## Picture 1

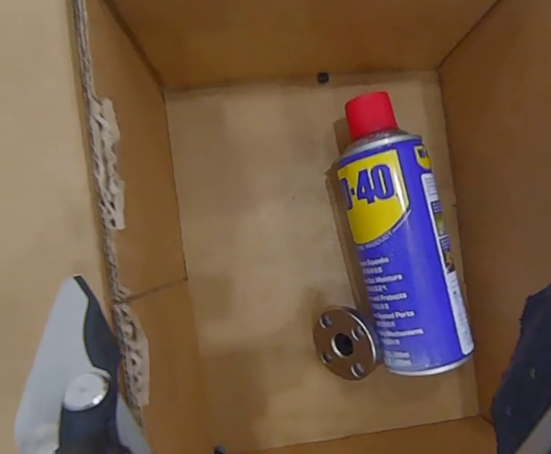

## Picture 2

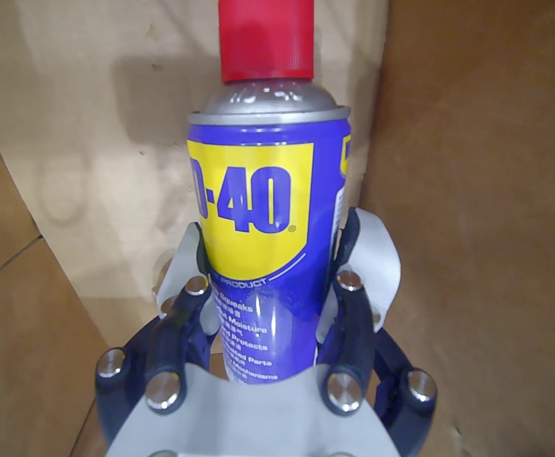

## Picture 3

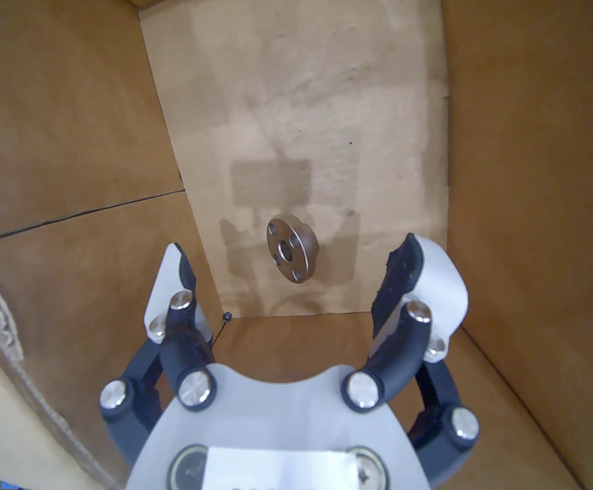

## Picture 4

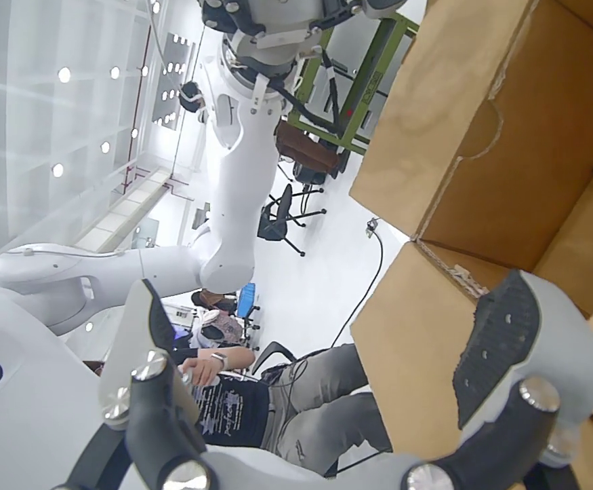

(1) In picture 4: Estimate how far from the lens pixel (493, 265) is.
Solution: I'd estimate 32.1 cm.
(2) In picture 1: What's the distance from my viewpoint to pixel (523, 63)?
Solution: Around 23.8 cm.
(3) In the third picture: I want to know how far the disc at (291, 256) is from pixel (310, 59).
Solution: Looks like 14.5 cm.
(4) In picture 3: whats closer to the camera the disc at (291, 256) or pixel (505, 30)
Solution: It's pixel (505, 30).
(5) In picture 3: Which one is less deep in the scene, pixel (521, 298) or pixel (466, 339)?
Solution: That would be pixel (521, 298).
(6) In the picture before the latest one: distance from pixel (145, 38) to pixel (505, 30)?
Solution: I'd say 23.6 cm.
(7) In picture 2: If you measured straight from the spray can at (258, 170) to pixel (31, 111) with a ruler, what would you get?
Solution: Around 14.0 cm, point to point.
